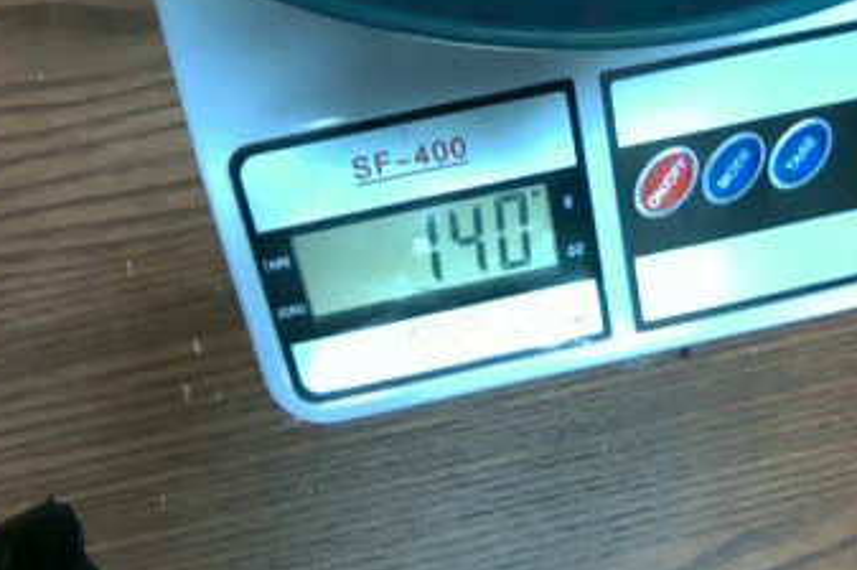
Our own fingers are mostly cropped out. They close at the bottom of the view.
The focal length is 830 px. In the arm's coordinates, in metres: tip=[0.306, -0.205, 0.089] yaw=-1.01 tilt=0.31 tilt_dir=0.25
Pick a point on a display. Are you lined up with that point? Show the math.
Display: at (469, 243)
Going straight down, the gripper lands at: (457, 354)
Error right in the image ≈ 0.002 m
Error up in the image ≈ 0.024 m
Image right, in the arm's axes = (cos(yaw), sin(yaw)) = (cos(-1.01), sin(-1.01)) = (0.532, -0.847)
Image up, in the arm's axes = (-sin(yaw), cos(yaw)) = (0.847, 0.532)
Move = error right × image right + error up × image up = 0.002 × (0.532, -0.847) + 0.024 × (0.847, 0.532) = (0.021, 0.011) m
Goal = tip + move = (0.306, -0.205) + (0.021, 0.011) = (0.327, -0.194) m
Length of the move = √(0.021² + 0.011²) = 0.024 m
Lined up (within 0.02 m)? 0.024 ≥ 0.02, so no
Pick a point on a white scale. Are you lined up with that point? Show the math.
White scale: at (512, 217)
Going straight down, the gripper lands at: (457, 354)
Error right in the image ≈ 0.011 m
Error up in the image ≈ 0.029 m
Image right, in the arm's axes = (cos(yaw), sin(yaw)) = (cos(-1.01), sin(-1.01)) = (0.532, -0.847)
Image up, in the arm's axes = (-sin(yaw), cos(yaw)) = (0.847, 0.532)
Move = error right × image right + error up × image up = 0.011 × (0.532, -0.847) + 0.029 × (0.847, 0.532) = (0.030, 0.006) m
Goal = tip + move = (0.306, -0.205) + (0.030, 0.006) = (0.336, -0.199) m
Length of the move = √(0.030² + 0.006²) = 0.031 m
Lined up (within 0.02 m)? 0.031 ≥ 0.02, so no
